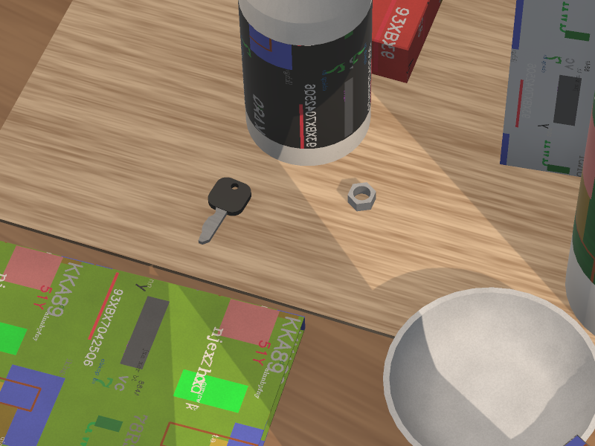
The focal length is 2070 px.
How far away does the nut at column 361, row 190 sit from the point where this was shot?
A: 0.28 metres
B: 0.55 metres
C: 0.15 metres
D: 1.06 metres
D
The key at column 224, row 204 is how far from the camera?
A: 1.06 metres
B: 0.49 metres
A
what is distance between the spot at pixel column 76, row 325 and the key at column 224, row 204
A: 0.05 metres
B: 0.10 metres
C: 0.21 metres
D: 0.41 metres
B
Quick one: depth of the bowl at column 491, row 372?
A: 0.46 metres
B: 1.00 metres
B
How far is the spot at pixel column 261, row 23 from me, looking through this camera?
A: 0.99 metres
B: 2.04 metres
A
